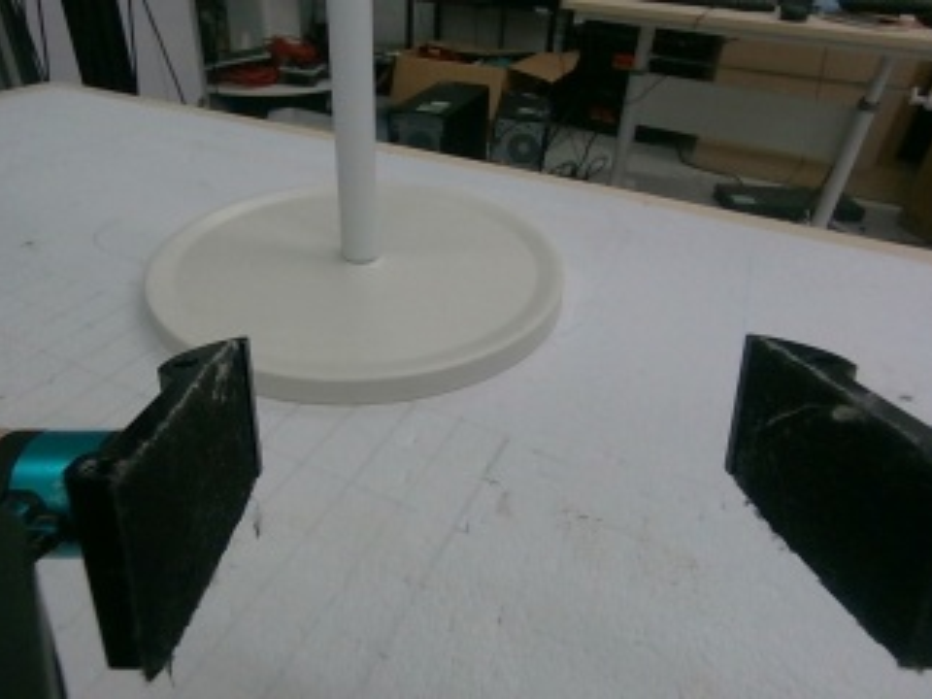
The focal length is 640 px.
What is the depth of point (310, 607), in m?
0.18
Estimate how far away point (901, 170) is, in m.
2.18
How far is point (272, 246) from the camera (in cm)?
33.7
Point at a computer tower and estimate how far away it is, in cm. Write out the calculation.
Position in the image: (519, 123)
Edges: (493, 126), (545, 134)
Size in pixels = sqrt((545 - 493)**2 + (134 - 126)**2) = 53 px
Real size ~ 14.8 cm
Depth = focal length * real size / size in pixels = 640 * 14.8 / 53 = 178.7 cm
